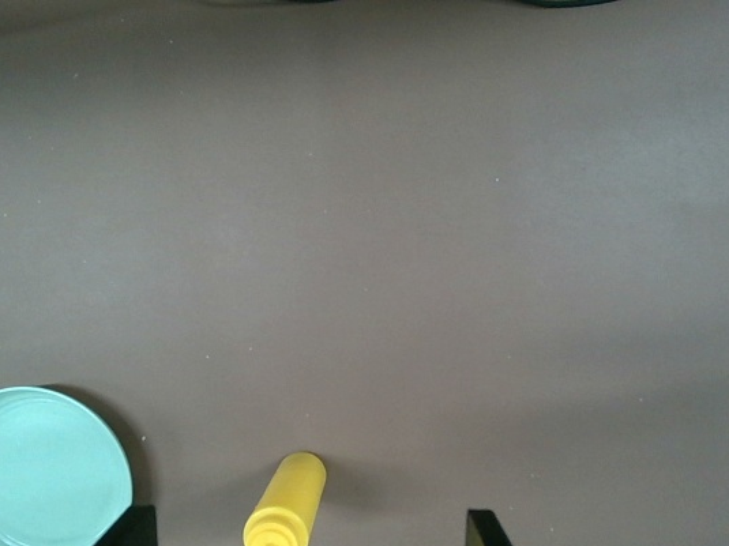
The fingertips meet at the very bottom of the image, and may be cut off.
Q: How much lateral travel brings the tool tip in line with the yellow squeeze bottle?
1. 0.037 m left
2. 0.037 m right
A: 1
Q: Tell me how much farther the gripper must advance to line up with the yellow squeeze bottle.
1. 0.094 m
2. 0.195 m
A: 2
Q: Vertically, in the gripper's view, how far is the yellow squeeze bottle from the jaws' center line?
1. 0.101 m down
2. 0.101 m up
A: 1
